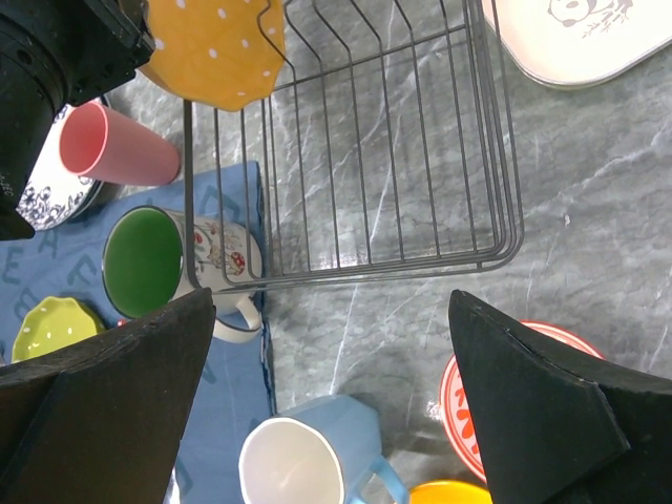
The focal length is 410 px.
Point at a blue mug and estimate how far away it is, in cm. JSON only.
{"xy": [306, 462], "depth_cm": 31.7}
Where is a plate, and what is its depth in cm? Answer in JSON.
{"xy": [215, 43], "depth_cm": 32.3}
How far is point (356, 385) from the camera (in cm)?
38.2
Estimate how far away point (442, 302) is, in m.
0.355
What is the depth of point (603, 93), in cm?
31.8
